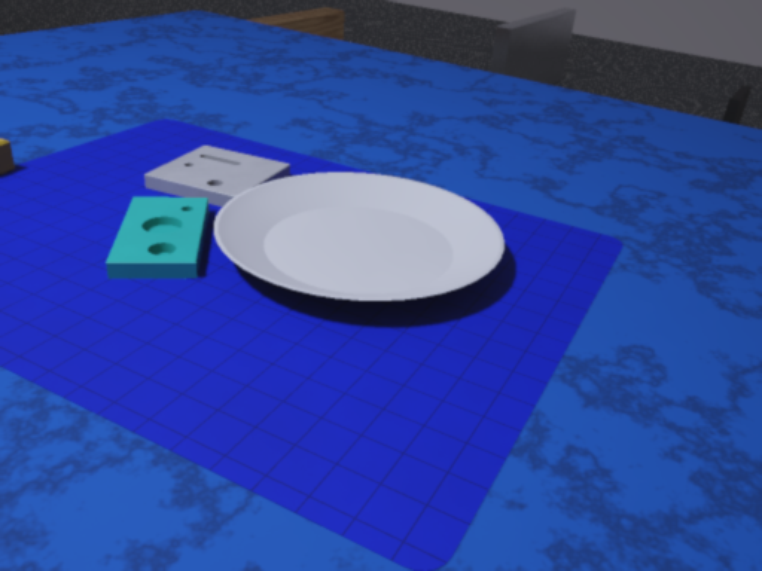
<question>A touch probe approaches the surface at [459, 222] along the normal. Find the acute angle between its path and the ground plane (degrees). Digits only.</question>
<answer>64</answer>
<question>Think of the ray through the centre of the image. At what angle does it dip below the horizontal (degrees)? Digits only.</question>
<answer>30</answer>
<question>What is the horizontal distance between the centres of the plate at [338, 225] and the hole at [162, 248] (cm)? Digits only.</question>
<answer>10.0</answer>
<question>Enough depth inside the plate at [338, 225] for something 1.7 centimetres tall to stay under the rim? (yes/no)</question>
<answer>No</answer>
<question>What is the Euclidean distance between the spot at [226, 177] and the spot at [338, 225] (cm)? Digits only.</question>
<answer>8.5</answer>
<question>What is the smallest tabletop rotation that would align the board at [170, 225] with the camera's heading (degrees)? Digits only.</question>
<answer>10</answer>
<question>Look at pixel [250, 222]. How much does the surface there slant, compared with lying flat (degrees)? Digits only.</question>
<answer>26</answer>
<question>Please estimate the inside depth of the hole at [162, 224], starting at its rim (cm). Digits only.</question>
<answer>0.5</answer>
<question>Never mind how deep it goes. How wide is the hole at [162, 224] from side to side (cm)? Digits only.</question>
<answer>2.1</answer>
